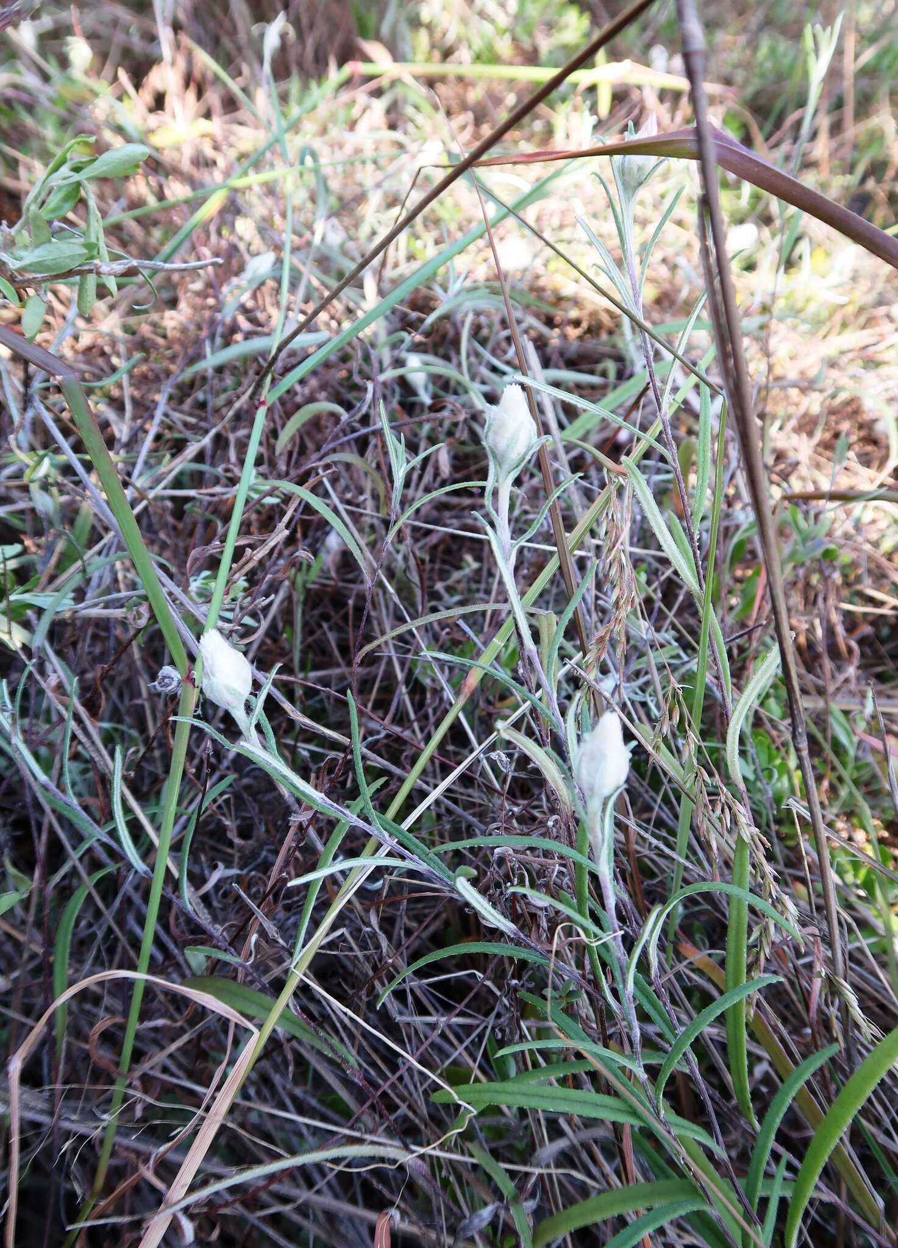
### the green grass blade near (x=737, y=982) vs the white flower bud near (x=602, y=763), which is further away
The green grass blade.

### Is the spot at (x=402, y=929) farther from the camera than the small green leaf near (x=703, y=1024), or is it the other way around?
The spot at (x=402, y=929).

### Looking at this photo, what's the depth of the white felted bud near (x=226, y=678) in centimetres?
19.8 centimeters.

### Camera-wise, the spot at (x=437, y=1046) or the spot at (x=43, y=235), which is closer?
The spot at (x=43, y=235).

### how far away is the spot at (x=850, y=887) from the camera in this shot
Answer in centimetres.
32.6 centimeters.

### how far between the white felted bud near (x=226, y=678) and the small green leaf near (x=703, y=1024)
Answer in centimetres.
13.3 centimeters.

